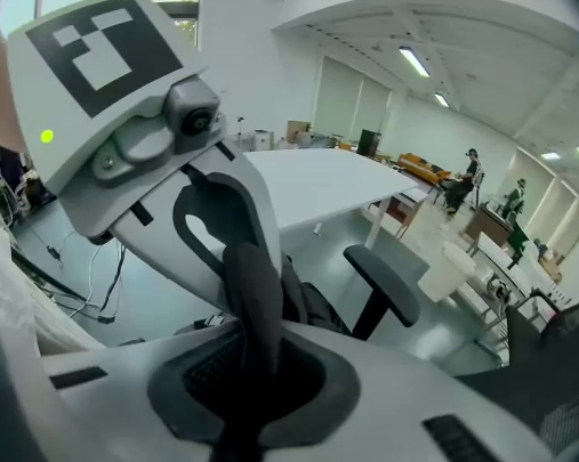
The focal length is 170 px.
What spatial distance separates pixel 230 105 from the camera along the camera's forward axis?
7.704ft

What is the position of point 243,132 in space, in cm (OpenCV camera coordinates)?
(-77.9, -177.7, 278.0)

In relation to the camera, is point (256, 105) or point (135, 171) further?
point (256, 105)

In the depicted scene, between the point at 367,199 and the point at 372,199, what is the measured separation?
2.9 cm

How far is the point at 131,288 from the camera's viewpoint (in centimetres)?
85.3

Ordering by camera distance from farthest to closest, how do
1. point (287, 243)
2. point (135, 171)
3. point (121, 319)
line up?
1. point (287, 243)
2. point (121, 319)
3. point (135, 171)

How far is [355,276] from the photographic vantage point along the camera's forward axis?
123.6 centimetres

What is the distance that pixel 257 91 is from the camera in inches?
96.29

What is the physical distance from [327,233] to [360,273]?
46.43 inches

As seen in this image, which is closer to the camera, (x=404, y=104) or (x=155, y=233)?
(x=155, y=233)

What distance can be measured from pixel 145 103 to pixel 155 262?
131 millimetres

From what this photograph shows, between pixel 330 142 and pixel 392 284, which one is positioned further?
pixel 330 142

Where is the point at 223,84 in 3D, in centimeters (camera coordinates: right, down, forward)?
(-95.3, -230.0, 208.6)

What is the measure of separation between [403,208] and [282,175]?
5.402ft

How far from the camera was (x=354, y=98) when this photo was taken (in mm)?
3708

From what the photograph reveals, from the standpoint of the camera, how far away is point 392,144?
5167 millimetres

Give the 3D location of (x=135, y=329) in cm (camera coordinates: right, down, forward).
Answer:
(-88.0, 58.4, 68.2)

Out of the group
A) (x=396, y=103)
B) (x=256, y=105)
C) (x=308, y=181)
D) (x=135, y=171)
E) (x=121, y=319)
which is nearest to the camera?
(x=135, y=171)

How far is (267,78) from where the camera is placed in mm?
2378

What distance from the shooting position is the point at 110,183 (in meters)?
0.09

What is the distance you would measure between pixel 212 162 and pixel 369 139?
5.07 metres

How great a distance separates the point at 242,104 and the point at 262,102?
14.55 inches

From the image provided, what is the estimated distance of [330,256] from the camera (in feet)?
4.46
